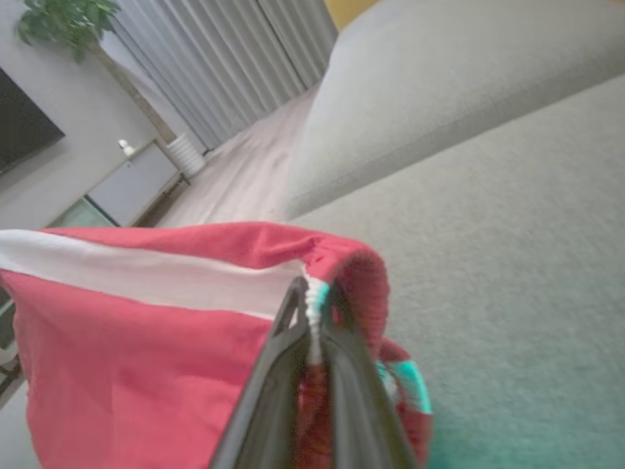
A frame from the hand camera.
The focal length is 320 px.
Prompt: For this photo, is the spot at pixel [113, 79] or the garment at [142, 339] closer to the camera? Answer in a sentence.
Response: Comparing how far the spot at pixel [113, 79] and the garment at [142, 339] are from the camera, the nearer is the garment at [142, 339].

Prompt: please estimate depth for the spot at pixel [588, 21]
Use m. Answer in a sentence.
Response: The distance between the camera and the spot at pixel [588, 21] comes out to 0.40 meters.

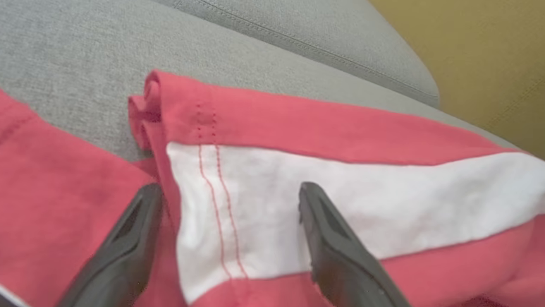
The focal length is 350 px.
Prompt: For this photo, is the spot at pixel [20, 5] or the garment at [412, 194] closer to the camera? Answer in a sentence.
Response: Comparing how far the spot at pixel [20, 5] and the garment at [412, 194] are from the camera, the nearer is the garment at [412, 194].

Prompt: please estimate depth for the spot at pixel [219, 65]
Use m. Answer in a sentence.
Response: The distance between the camera and the spot at pixel [219, 65] comes out to 0.21 meters.

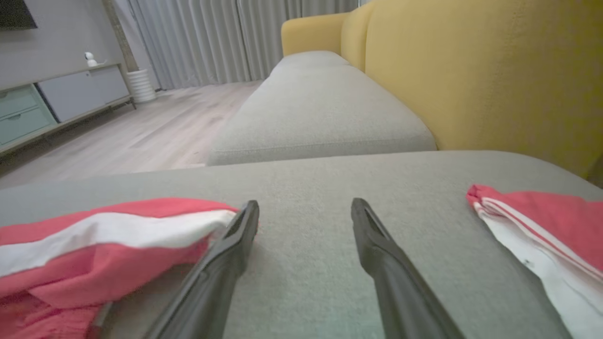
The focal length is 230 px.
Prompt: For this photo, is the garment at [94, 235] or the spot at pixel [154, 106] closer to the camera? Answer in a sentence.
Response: Comparing how far the garment at [94, 235] and the spot at pixel [154, 106] are from the camera, the nearer is the garment at [94, 235].

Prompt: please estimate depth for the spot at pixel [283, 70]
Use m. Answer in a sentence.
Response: The distance between the camera and the spot at pixel [283, 70] comes out to 1.35 meters.

